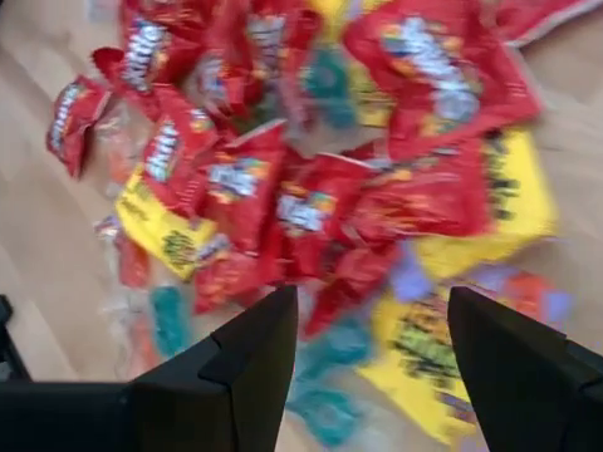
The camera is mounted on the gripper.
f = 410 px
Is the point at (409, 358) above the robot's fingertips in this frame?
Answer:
No.
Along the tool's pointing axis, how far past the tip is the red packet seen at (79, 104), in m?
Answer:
The red packet seen at (79, 104): 0.245 m.
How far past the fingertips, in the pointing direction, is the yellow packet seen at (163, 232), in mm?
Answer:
It's 146 mm.
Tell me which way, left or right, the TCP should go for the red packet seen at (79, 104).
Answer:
Looks like left.
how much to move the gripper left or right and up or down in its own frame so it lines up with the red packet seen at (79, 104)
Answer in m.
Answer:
To center the red packet seen at (79, 104) on the tool axis, the gripper moves 0.220 m to the left and 0.036 m up.
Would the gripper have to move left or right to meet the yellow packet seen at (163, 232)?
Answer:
Left, as far as I can tell.
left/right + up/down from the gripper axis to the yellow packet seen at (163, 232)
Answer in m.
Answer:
The gripper should go 0.122 m to the left and 0.037 m down.
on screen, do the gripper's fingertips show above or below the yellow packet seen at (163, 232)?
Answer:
The gripper's fingertips appear below the yellow packet seen at (163, 232) in the camera image.
